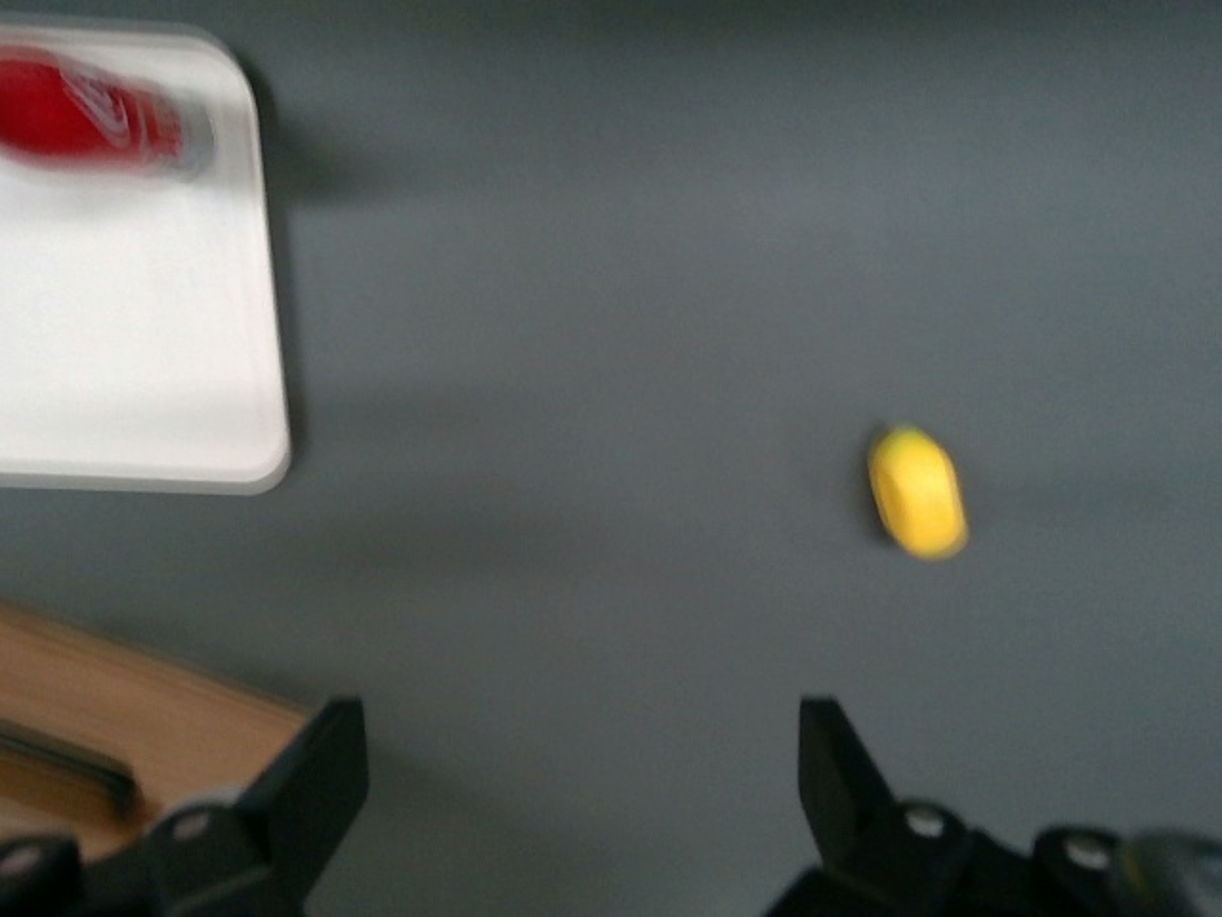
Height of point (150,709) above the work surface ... 0.047 metres
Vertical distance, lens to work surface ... 0.465 metres
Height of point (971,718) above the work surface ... 0.000 metres
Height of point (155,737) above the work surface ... 0.067 metres
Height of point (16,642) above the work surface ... 0.030 metres
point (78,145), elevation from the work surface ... 0.107 metres
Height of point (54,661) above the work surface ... 0.036 metres
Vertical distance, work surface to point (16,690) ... 0.067 metres
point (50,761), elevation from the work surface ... 0.108 metres
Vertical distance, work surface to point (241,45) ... 0.000 metres
